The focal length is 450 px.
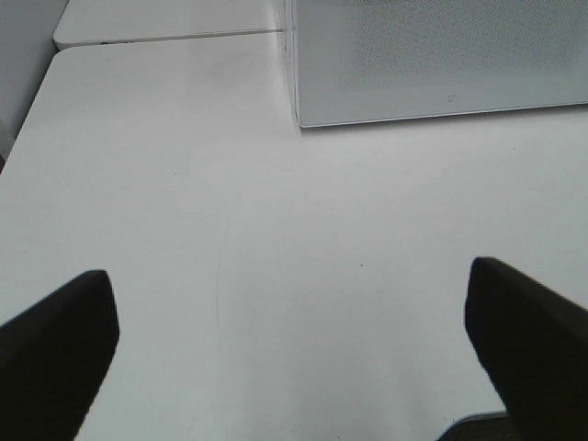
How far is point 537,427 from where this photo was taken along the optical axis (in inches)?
3.71

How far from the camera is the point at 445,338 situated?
0.382 metres

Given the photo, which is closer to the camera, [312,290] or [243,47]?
[312,290]

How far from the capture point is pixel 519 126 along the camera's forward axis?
1.799 ft

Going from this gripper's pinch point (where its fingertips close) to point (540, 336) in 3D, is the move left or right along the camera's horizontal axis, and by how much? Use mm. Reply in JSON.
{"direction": "right", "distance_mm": 50}

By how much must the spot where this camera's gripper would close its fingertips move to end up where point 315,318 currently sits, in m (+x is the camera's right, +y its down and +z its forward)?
(0.021, 0.072, 0.278)

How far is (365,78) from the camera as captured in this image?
494 millimetres

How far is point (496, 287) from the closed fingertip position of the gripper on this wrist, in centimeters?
5.1

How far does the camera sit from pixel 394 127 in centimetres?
55.7

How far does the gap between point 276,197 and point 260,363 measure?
182 mm

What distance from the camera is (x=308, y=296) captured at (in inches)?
16.28

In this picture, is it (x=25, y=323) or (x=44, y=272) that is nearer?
(x=25, y=323)

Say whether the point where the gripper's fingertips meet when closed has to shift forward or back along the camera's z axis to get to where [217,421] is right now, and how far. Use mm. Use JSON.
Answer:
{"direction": "forward", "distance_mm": 227}

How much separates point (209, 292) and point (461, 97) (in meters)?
0.356

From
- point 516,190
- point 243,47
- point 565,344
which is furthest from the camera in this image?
point 243,47

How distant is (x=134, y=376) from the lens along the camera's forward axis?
1.222 ft

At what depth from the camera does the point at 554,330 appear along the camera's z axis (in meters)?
0.088

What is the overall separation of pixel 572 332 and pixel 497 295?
0.081ft

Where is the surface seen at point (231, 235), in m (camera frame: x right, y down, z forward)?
(-0.062, 0.036, 0.462)

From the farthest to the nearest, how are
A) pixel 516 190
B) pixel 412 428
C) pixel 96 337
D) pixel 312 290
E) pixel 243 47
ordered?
pixel 243 47 > pixel 516 190 > pixel 312 290 > pixel 412 428 > pixel 96 337

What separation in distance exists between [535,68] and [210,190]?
0.382m

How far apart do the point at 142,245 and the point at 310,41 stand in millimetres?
263

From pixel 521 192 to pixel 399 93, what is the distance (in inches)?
6.62

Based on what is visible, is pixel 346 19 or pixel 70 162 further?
pixel 70 162

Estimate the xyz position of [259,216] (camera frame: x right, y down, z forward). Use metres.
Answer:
(-0.035, 0.017, 0.477)

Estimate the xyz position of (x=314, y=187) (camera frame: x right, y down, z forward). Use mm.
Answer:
(25, -14, 499)

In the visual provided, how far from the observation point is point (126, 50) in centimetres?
70.1
